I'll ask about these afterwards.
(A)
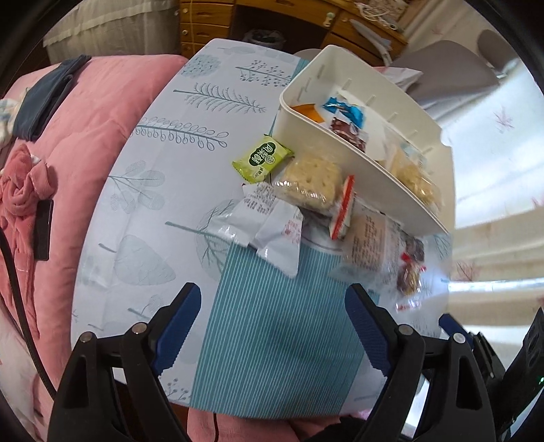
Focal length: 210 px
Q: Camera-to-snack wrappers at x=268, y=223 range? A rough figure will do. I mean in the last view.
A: 18 centimetres.
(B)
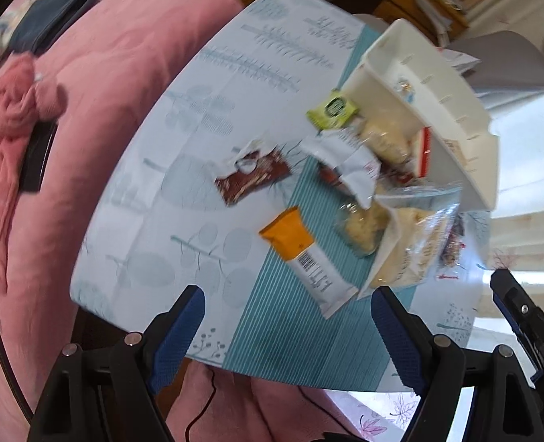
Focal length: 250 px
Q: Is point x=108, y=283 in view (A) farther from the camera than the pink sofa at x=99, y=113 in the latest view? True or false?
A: False.
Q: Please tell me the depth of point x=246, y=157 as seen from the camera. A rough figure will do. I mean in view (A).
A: 25 centimetres.
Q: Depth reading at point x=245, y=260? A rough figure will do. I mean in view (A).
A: 24 centimetres.
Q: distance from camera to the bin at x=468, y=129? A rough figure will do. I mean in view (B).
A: 39 centimetres.
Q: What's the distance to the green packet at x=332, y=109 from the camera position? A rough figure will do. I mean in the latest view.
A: 29 centimetres.
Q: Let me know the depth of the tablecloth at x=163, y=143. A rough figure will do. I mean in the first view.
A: 24 centimetres.
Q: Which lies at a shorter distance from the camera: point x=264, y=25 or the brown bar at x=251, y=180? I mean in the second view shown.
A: The brown bar at x=251, y=180.
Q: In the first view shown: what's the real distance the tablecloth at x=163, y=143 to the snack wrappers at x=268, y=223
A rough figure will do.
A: 20 centimetres.
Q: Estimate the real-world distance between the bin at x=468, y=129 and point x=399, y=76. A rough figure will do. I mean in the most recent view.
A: 20 centimetres.
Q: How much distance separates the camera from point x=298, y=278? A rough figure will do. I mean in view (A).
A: 25 centimetres.
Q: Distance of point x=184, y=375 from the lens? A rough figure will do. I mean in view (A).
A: 20 centimetres.
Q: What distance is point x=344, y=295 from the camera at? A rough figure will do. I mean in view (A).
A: 26 centimetres.
